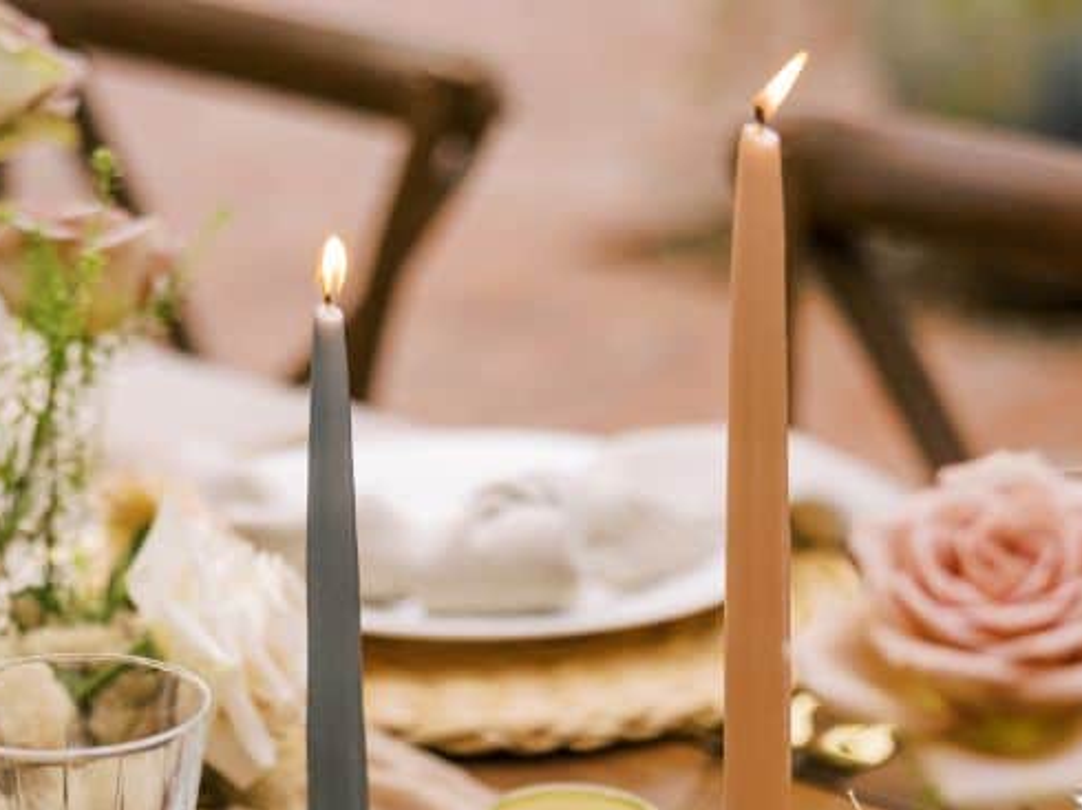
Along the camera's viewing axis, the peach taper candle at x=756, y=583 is 105 cm out.
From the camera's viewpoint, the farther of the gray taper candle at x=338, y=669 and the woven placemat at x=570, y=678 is the woven placemat.
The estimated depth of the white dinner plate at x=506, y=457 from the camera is 165 cm.
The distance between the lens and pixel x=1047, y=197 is 186 cm.
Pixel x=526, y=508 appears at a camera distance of 144 cm.
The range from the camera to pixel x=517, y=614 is 146 cm.
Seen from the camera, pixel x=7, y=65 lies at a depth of 132 cm.
